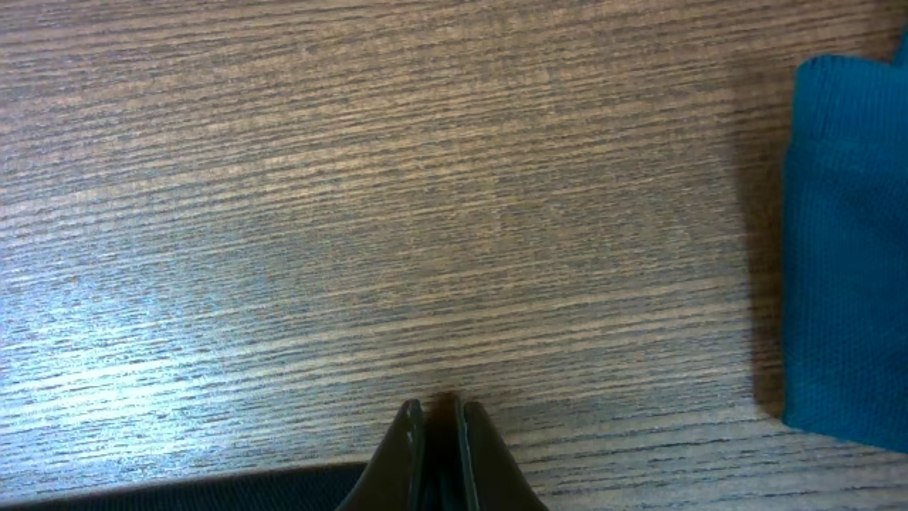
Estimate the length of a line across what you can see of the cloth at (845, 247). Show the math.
Physical size: about 7.8 cm
Edges: (845, 57), (845, 437)
Apparent size = 437 - 57 = 380 px
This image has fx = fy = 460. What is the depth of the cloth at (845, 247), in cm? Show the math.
Distance = focal length * physical size / apparent size = 460 * 7.8 / 380 = 9.4 cm
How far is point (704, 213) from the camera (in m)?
0.106
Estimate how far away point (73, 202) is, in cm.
11.3
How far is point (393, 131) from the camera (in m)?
0.113
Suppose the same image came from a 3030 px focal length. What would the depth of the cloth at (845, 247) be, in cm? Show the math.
Distance = focal length * physical size / apparent size = 3030 * 7.8 / 380 = 62.2 cm
